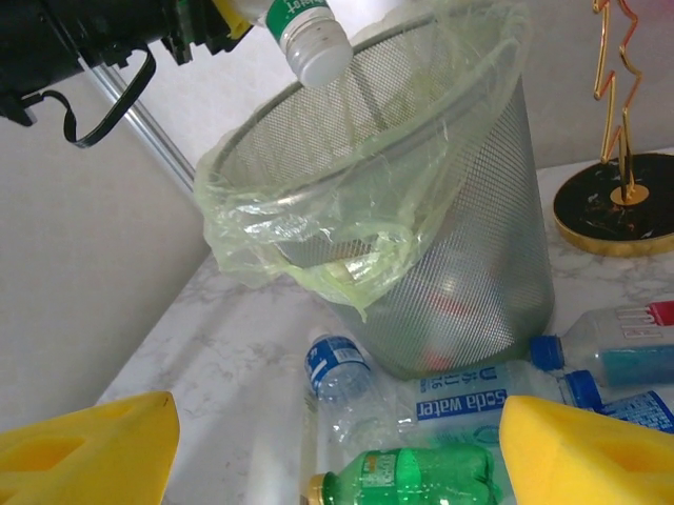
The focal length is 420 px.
left or right of the jaws: the bin near (474, 221)
Answer:
right
How far does the arm still need to advance before the fingertips are even with the bin near (474, 221)?
Answer:
19.3 cm
What would it take, sideways and vertically, for the arm to point at the white-capped bottle near (308, 32)?
Answer:
left by 2.1 cm; up by 9.2 cm
How far back from the lens is the white-capped bottle near (308, 32)?
Answer:
25.4 cm
